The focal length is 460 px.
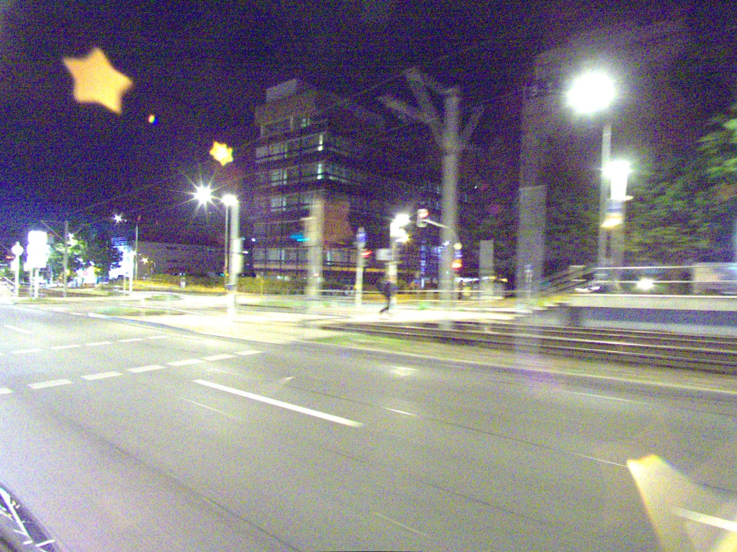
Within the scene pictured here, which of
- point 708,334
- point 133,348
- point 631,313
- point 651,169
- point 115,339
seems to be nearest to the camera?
point 133,348

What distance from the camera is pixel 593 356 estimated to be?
28.7ft

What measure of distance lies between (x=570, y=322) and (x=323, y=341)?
932cm

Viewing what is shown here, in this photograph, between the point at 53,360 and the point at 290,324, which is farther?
the point at 290,324

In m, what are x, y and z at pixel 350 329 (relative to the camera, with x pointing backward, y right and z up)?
(-13.25, -0.51, -1.48)

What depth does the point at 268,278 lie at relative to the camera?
2816 inches

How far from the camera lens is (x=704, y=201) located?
2646 centimetres

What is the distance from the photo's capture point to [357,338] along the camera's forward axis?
413 inches

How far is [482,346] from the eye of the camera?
1020 centimetres

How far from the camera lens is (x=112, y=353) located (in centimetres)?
932

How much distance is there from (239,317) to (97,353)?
29.4 feet

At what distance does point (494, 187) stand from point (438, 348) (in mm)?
31929

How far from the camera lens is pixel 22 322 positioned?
16.7 metres

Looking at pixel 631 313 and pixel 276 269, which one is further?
pixel 276 269

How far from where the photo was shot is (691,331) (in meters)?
13.0

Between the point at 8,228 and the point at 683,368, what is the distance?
1574 inches

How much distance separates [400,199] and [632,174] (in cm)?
4805

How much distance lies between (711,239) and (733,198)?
8.65 ft

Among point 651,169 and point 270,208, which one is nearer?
point 651,169

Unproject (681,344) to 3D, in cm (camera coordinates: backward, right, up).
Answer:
(-1068, 732, -155)

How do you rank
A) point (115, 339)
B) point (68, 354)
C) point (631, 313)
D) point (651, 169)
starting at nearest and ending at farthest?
point (68, 354) < point (115, 339) < point (631, 313) < point (651, 169)

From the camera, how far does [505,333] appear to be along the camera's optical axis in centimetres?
1286

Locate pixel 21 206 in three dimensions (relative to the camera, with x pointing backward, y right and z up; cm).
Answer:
(-3288, -2469, 481)
